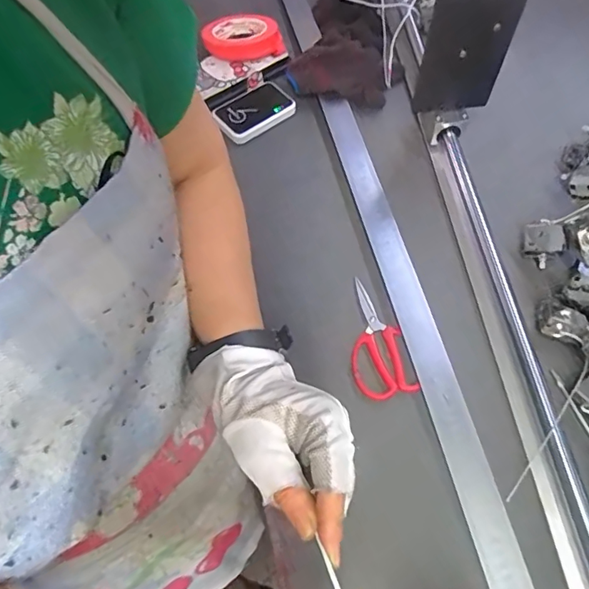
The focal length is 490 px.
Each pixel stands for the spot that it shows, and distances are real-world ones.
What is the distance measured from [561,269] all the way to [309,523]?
1.490 ft

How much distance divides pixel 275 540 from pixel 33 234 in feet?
1.129

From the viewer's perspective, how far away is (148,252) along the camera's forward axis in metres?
0.261

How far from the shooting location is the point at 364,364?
510 mm

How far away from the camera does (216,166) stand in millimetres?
367

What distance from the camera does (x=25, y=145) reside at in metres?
0.204

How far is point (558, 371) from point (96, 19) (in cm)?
50.6

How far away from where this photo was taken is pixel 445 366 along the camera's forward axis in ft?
1.621

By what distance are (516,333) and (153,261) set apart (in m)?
0.387

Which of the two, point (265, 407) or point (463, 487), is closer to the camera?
point (265, 407)

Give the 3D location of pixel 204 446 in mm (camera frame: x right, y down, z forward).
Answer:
(-74, 126, 410)

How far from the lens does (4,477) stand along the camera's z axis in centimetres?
22.9

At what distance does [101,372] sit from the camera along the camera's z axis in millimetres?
257

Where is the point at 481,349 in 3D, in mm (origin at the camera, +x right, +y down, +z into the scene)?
(201, 59, 515)

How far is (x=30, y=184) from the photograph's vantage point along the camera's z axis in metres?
0.209

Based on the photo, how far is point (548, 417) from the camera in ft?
1.475

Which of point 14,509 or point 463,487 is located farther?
point 463,487

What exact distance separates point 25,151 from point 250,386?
0.176 m

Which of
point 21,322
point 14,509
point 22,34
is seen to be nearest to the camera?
point 22,34

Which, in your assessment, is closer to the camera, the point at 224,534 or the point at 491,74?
the point at 224,534

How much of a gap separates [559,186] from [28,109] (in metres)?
0.625

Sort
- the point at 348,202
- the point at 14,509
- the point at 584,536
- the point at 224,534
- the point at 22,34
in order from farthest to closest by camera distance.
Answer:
the point at 348,202
the point at 224,534
the point at 584,536
the point at 14,509
the point at 22,34

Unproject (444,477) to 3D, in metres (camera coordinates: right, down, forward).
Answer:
(0.141, 0.171, 0.452)
